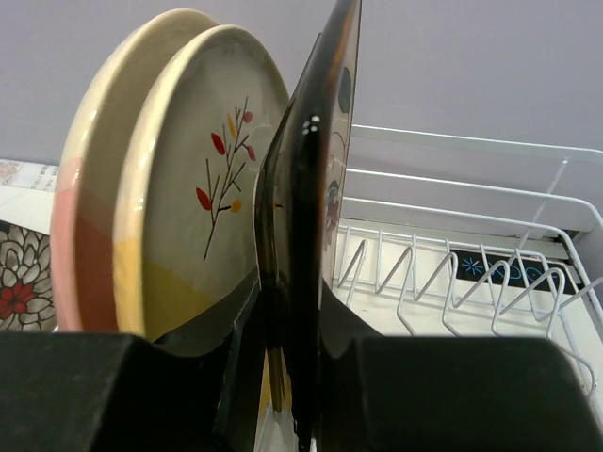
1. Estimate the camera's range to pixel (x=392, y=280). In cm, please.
31.7 cm
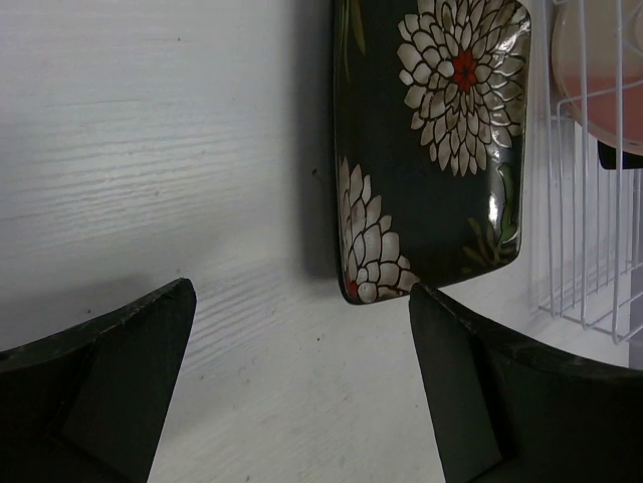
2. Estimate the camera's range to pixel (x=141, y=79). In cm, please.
15.6 cm
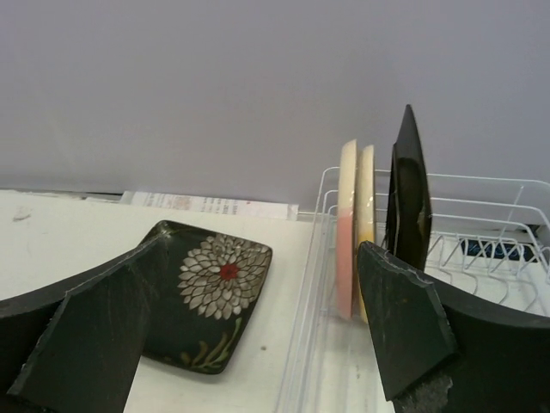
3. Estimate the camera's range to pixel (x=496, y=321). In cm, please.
6.4 cm
